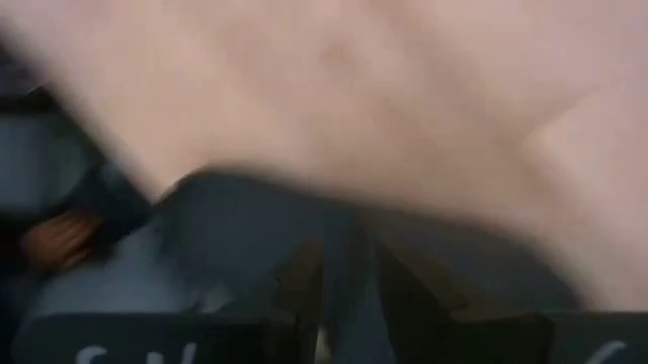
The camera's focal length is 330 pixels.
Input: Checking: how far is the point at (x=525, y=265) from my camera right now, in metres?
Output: About 0.184m
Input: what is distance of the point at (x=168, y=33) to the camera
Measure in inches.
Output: About 8.3in
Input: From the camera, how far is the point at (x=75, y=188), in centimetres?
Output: About 24.5cm
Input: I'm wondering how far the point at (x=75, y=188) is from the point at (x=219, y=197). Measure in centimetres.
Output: About 13.4cm
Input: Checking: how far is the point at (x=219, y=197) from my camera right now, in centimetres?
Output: About 19.4cm
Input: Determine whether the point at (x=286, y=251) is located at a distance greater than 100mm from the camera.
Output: Yes
